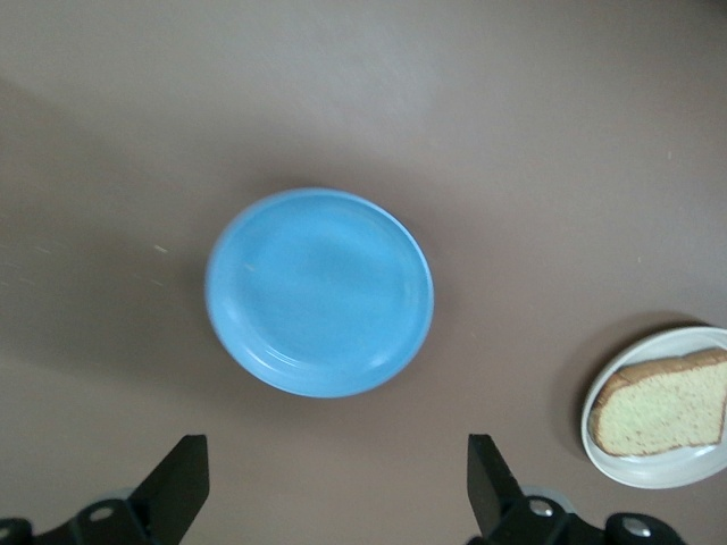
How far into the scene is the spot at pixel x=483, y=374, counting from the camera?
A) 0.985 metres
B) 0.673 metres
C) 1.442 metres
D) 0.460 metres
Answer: D)
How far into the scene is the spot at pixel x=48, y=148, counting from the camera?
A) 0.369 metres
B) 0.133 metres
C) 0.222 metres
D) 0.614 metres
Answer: A)
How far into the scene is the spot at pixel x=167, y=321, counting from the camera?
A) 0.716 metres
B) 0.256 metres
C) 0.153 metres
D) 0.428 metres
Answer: D)
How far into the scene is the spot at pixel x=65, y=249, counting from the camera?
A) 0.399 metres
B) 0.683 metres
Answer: A)
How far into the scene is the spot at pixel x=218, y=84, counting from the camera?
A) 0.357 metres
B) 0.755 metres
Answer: A)
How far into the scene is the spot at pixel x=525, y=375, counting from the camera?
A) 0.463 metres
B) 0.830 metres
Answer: A)
